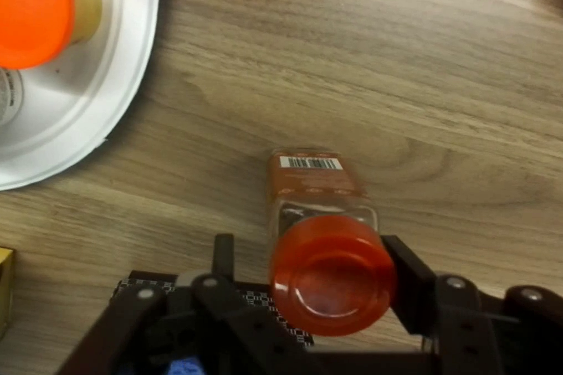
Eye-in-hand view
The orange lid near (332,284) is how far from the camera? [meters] 0.13 m
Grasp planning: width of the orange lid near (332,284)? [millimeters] 41 mm
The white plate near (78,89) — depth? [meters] 0.21 m
